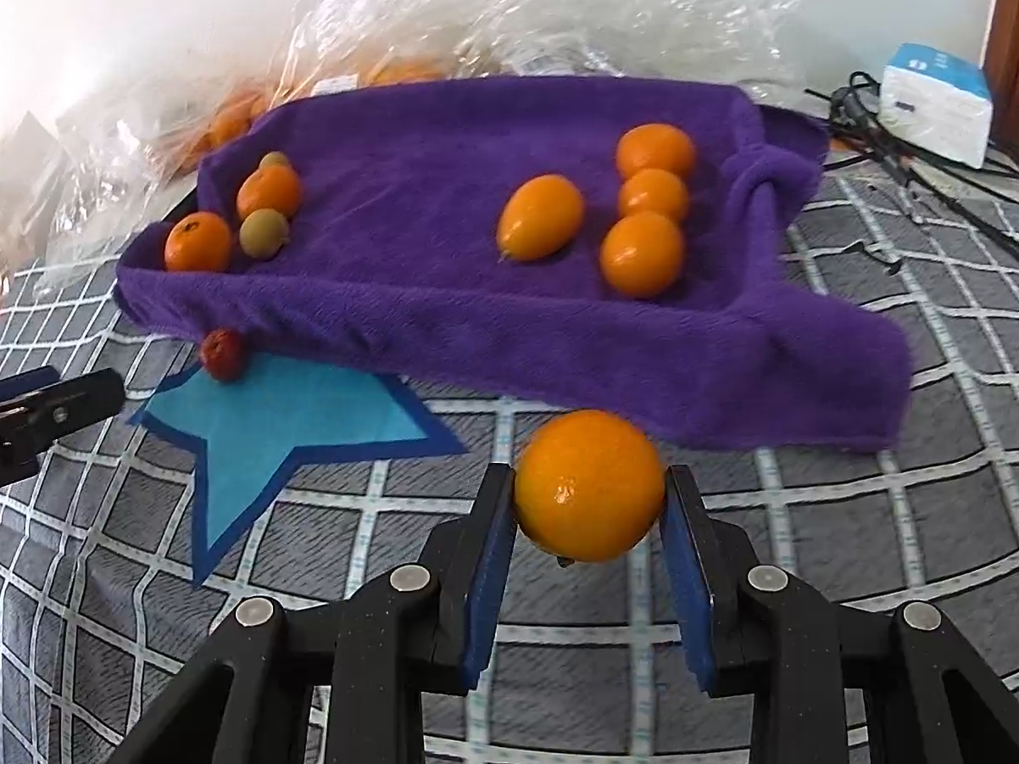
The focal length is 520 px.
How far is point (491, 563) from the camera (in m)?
0.085
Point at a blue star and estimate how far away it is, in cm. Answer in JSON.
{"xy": [292, 414], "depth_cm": 18.0}
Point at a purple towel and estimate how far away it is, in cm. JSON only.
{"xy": [387, 203], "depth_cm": 26.3}
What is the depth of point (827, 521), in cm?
14.1
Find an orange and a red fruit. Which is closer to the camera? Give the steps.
Orange: pixel (589, 475), depth ≈ 10.2 cm
Red fruit: pixel (222, 348), depth ≈ 18.1 cm
Depths: 10.2 < 18.1
Answer: orange
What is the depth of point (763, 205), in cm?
19.5
